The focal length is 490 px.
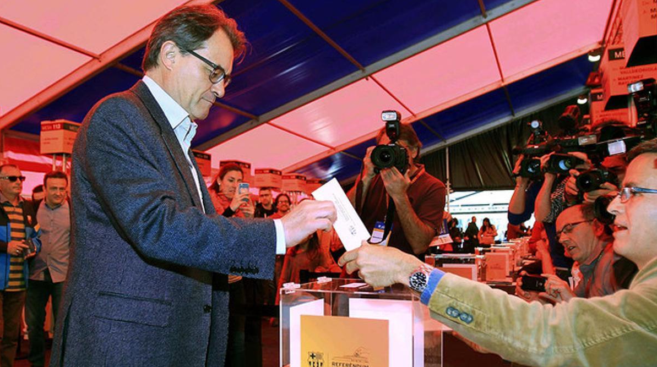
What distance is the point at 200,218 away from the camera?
1122 millimetres

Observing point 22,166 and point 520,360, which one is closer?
point 520,360

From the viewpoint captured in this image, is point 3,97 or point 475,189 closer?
point 3,97

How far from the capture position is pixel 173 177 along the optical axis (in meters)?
1.21

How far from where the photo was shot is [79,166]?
123 cm

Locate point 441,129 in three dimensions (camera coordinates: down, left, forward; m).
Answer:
(-1.56, -3.24, 14.03)

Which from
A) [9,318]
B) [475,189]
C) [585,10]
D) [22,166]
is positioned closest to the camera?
[9,318]

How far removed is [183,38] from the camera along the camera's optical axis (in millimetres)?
1361

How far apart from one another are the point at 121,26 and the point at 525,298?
16.0 ft

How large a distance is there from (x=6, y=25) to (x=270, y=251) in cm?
474

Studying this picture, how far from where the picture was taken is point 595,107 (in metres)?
5.88

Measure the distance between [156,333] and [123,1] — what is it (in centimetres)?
453

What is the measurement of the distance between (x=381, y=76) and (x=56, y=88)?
5425 mm

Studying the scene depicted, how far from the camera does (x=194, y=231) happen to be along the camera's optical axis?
1097mm

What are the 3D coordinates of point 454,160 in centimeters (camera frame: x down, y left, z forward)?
(-72, -405, 1574)

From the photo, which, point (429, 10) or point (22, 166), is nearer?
point (22, 166)

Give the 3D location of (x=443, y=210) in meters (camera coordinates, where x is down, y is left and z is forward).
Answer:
(0.13, -0.56, 2.38)

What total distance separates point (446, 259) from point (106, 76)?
14.6 ft

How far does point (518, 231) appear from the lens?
9072 mm

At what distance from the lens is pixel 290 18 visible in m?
6.17

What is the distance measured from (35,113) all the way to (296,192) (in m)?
5.87

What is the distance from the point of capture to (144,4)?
4.96 m

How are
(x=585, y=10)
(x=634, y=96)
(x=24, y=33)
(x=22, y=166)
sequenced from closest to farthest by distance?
1. (x=634, y=96)
2. (x=24, y=33)
3. (x=22, y=166)
4. (x=585, y=10)
